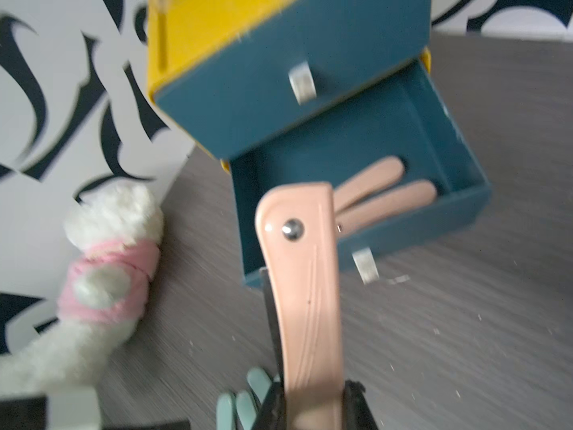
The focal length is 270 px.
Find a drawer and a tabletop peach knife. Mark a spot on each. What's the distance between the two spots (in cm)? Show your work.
Drawer: pixel (218, 82), depth ≈ 17.0 cm
Tabletop peach knife: pixel (296, 209), depth ≈ 7.3 cm
Gap across the image ≈ 10.4 cm
Depth gap = 17.0 - 7.3 = 9.7 cm
Straight-line distance = √(gap across the image² + depth gap²) = √(10.4² + 9.7²) = 14.2 cm
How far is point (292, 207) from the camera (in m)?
0.073
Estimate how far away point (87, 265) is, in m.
0.348
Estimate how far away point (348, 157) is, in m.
0.270
